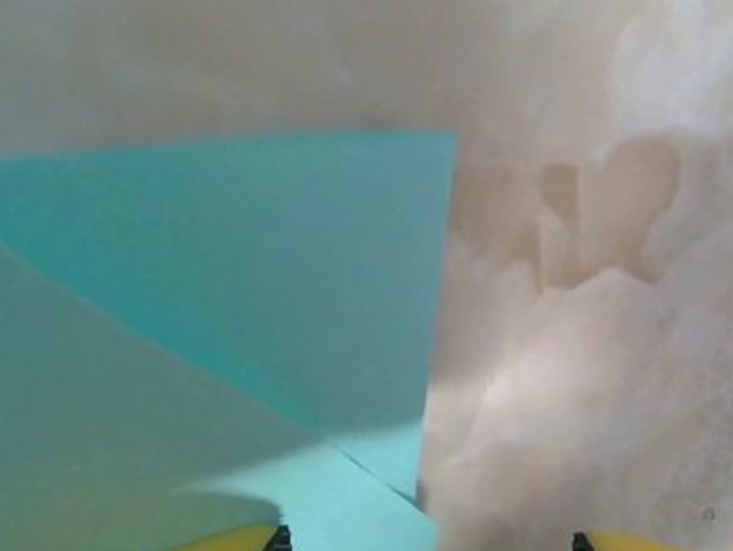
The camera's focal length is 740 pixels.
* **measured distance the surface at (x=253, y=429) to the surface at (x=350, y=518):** 2.4 cm
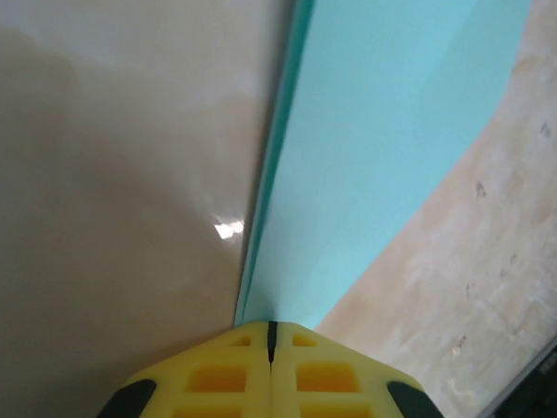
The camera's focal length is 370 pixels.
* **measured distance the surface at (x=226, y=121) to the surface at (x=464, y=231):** 12.1 cm
